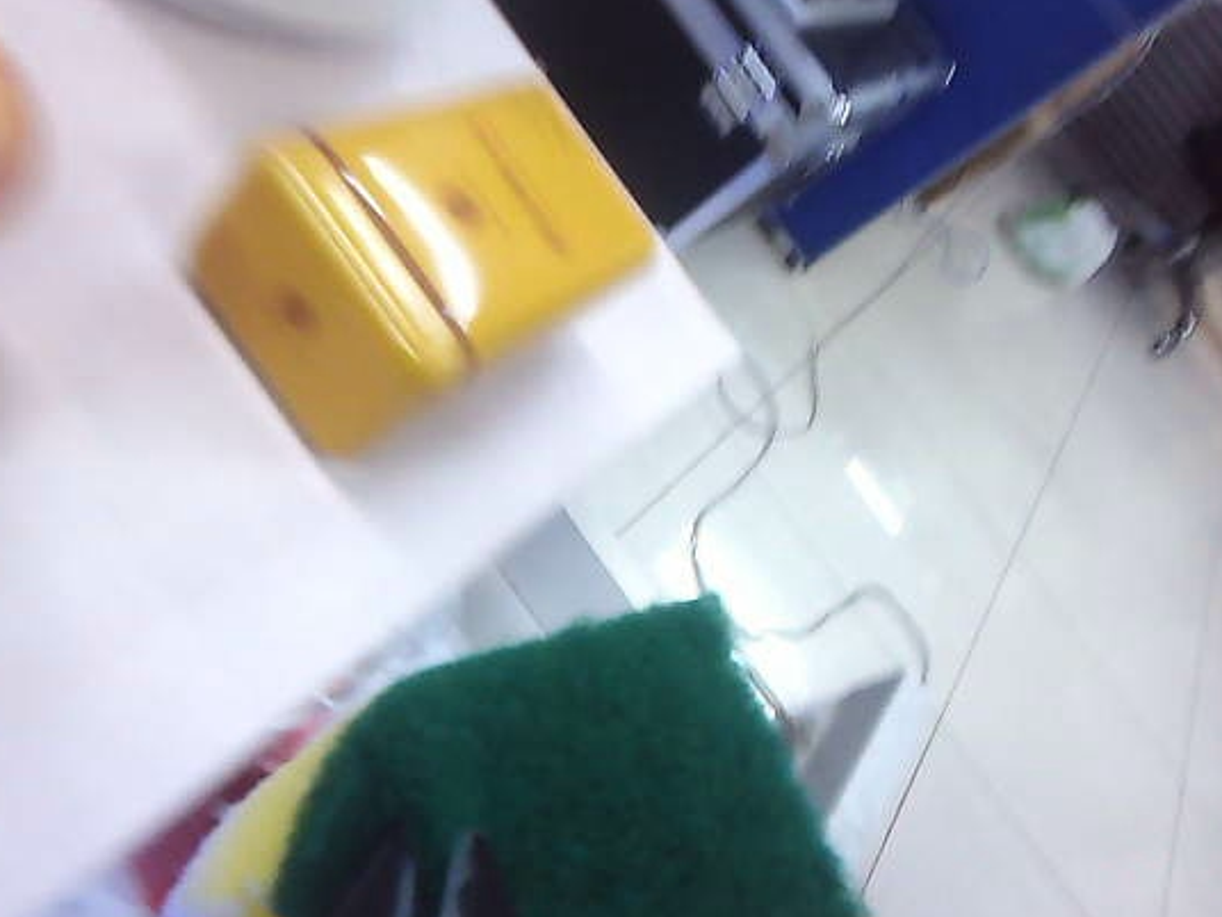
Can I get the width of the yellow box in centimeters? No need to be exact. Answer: 8
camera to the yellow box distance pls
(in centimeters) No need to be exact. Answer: 28
